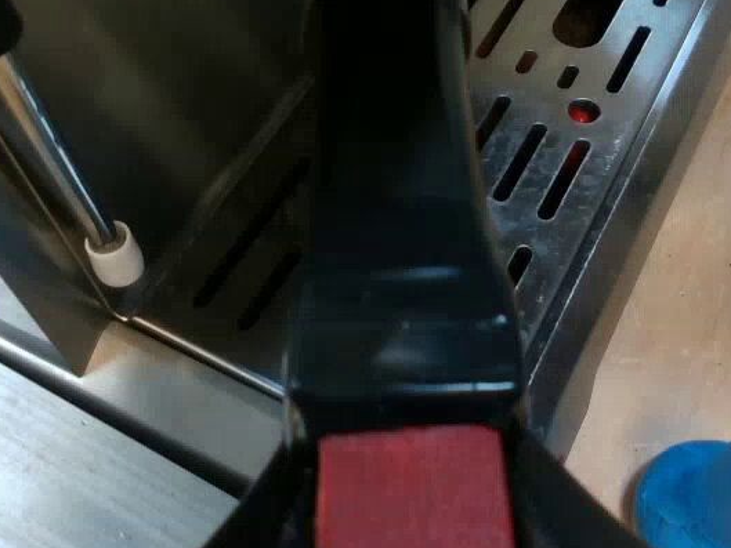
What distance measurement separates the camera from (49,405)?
24.0 cm

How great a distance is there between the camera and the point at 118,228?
0.731 ft

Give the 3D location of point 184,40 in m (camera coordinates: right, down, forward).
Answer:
(-0.049, -0.063, 0.229)

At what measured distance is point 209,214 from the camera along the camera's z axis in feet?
0.881

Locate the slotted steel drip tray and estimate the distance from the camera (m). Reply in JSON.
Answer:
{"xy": [657, 109], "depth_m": 0.291}

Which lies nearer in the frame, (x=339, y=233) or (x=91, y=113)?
(x=339, y=233)

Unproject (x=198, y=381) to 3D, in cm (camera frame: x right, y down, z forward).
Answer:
(-4.8, 3.1, 24.0)

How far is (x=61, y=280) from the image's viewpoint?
223mm

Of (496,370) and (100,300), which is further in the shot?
(100,300)

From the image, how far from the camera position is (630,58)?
1.003ft

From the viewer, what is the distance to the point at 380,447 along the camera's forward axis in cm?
9.7

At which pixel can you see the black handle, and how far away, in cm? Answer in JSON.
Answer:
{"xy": [394, 220], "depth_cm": 11.3}

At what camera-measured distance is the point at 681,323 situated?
1.017ft

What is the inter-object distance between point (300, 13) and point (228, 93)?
0.043 meters

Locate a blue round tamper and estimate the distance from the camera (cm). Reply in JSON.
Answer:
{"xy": [726, 516], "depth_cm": 23.5}

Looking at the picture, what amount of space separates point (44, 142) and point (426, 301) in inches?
4.56

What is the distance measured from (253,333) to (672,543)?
0.141 m

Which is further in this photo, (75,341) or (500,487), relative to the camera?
(75,341)

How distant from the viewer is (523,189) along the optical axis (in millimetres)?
274

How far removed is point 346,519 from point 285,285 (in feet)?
0.552
